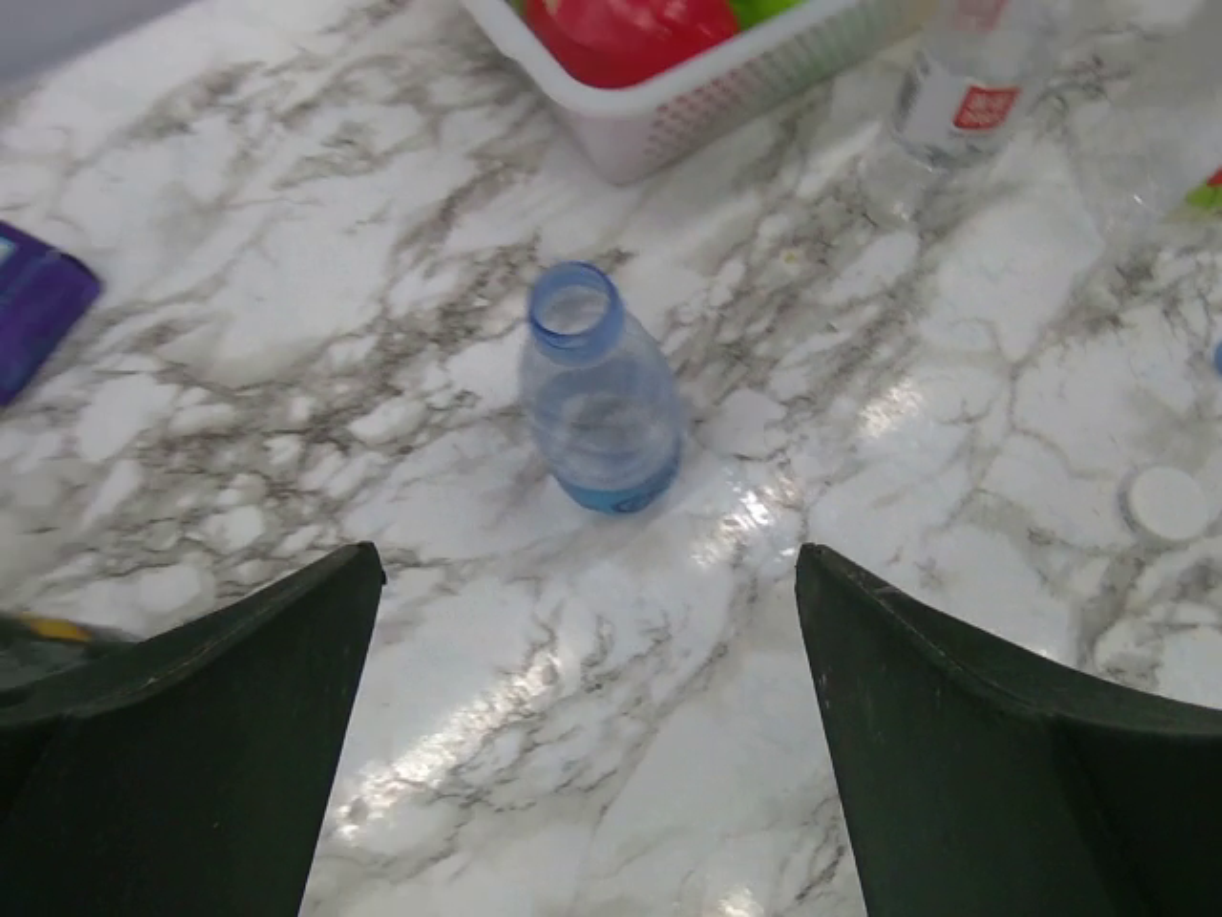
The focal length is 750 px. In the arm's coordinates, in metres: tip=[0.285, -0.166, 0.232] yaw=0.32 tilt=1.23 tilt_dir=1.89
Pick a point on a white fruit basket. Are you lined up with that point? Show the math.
White fruit basket: pixel (795, 62)
Going straight down, the gripper lands at: (608, 668)
Error right in the image ≈ 0.103 m
Error up in the image ≈ 0.316 m
Image right, in the arm's axes = (cos(yaw), sin(yaw)) = (cos(0.32), sin(0.32)) = (0.949, 0.315)
Image up, in the arm's axes = (-sin(yaw), cos(yaw)) = (-0.315, 0.949)
Move = error right * image right + error up * image up = 0.103 * (0.949, 0.315) + 0.316 * (-0.315, 0.949) = (-0.002, 0.332) m
Target = tip + move = (0.285, -0.166) + (-0.002, 0.332) = (0.283, 0.166) m
Length of the move = sqrt((-0.002)^2 + 0.332^2) = 0.332 m
Lined up (within 0.02 m)? 0.332 >= 0.02, so no
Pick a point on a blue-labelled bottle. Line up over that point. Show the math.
Blue-labelled bottle: pixel (600, 400)
Going straight down, the gripper lands at: (608, 668)
Error right in the image ≈ 0.000 m
Error up in the image ≈ 0.079 m
Image right, in the arm's axes = (cos(yaw), sin(yaw)) = (cos(0.32), sin(0.32)) = (0.949, 0.315)
Image up, in the arm's axes = (-sin(yaw), cos(yaw)) = (-0.315, 0.949)
Move = error right * image right + error up * image up = 0.000 * (0.949, 0.315) + 0.079 * (-0.315, 0.949) = (-0.025, 0.075) m
Target = tip + move = (0.285, -0.166) + (-0.025, 0.075) = (0.260, -0.091) m
Length of the move = sqrt((-0.025)^2 + 0.075^2) = 0.079 m
Lined up before moving (within 0.02 m)? 0.079 >= 0.02, so no
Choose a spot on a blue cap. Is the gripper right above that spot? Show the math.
Blue cap: pixel (575, 310)
Going straight down, the gripper lands at: (608, 668)
Error right in the image ≈ -0.007 m
Error up in the image ≈ 0.095 m
Image right, in the arm's axes = (cos(yaw), sin(yaw)) = (cos(0.32), sin(0.32)) = (0.949, 0.315)
Image up, in the arm's axes = (-sin(yaw), cos(yaw)) = (-0.315, 0.949)
Move = error right * image right + error up * image up = -0.007 * (0.949, 0.315) + 0.095 * (-0.315, 0.949) = (-0.037, 0.088) m
Target = tip + move = (0.285, -0.166) + (-0.037, 0.088) = (0.248, -0.078) m
Length of the move = sqrt((-0.037)^2 + 0.088^2) = 0.095 m
Lined up (within 0.02 m)? 0.095 >= 0.02, so no
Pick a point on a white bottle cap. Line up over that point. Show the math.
White bottle cap: pixel (1165, 501)
Going straight down, the gripper lands at: (608, 668)
Error right in the image ≈ 0.278 m
Error up in the image ≈ 0.079 m
Image right, in the arm's axes = (cos(yaw), sin(yaw)) = (cos(0.32), sin(0.32)) = (0.949, 0.315)
Image up, in the arm's axes = (-sin(yaw), cos(yaw)) = (-0.315, 0.949)
Move = error right * image right + error up * image up = 0.278 * (0.949, 0.315) + 0.079 * (-0.315, 0.949) = (0.239, 0.163) m
Target = tip + move = (0.285, -0.166) + (0.239, 0.163) = (0.524, -0.003) m
Length of the move = sqrt(0.239^2 + 0.163^2) = 0.289 m
Lined up before moving (within 0.02 m)? 0.289 >= 0.02, so no
